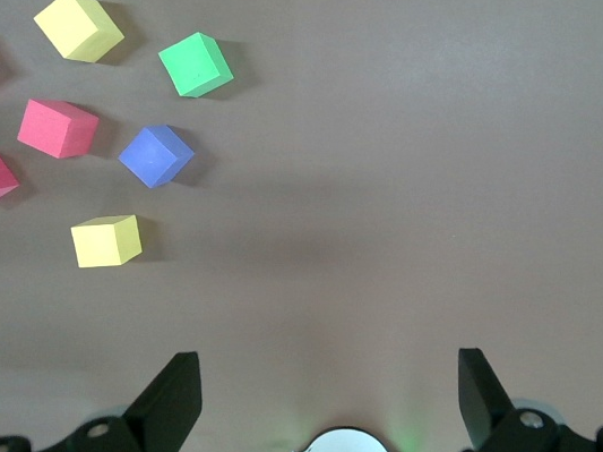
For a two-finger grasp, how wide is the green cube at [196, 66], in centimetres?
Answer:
Somewhere near 7.3 centimetres.
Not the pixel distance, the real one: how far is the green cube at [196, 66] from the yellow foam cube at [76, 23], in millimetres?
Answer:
Estimated: 160 millimetres.
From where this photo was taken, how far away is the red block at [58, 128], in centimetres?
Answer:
Roughly 58.1 centimetres from the viewpoint.
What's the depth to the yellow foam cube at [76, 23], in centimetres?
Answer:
About 55.2 centimetres from the camera.
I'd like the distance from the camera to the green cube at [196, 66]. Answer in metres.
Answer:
Its depth is about 0.560 metres.
